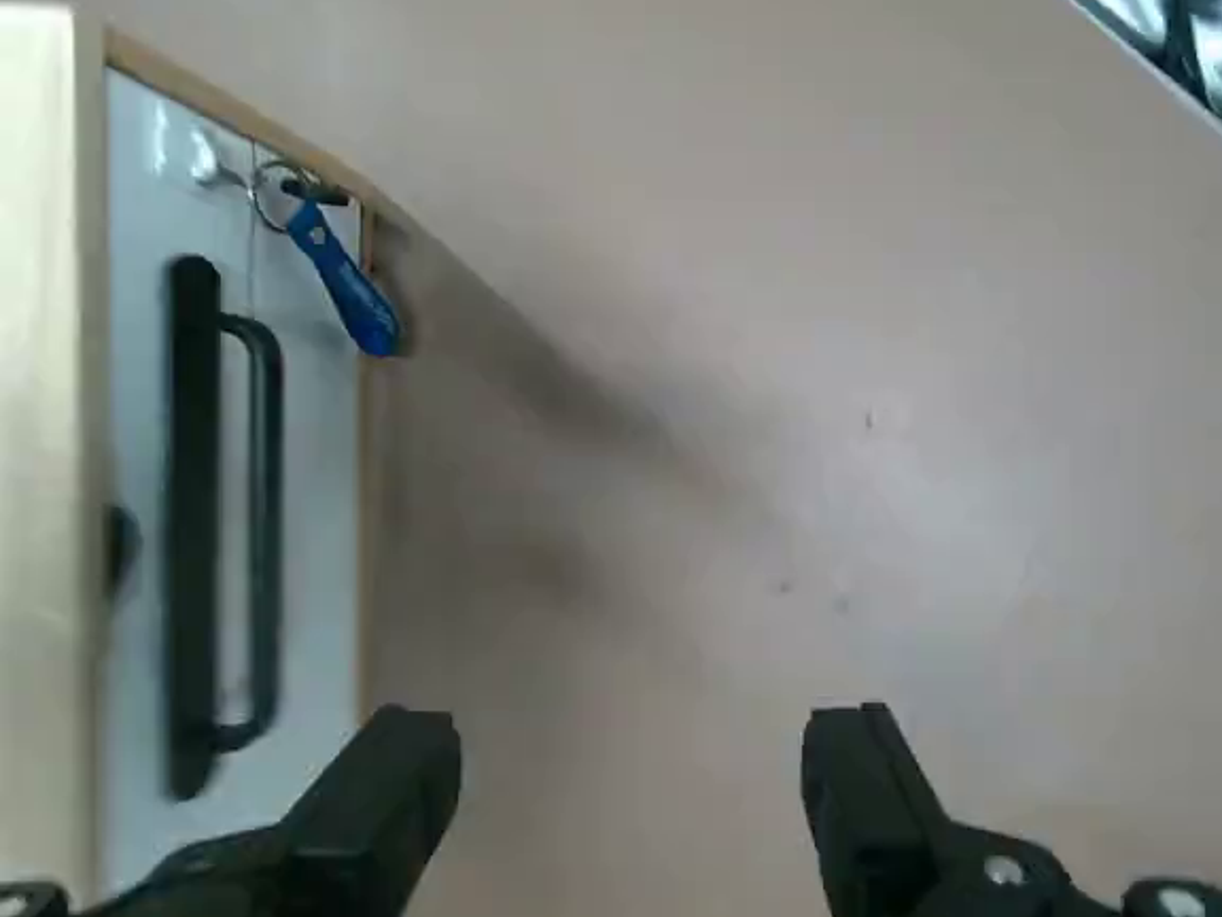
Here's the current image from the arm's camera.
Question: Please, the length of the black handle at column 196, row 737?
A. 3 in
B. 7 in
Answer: B

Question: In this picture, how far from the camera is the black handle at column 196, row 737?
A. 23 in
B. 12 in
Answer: B

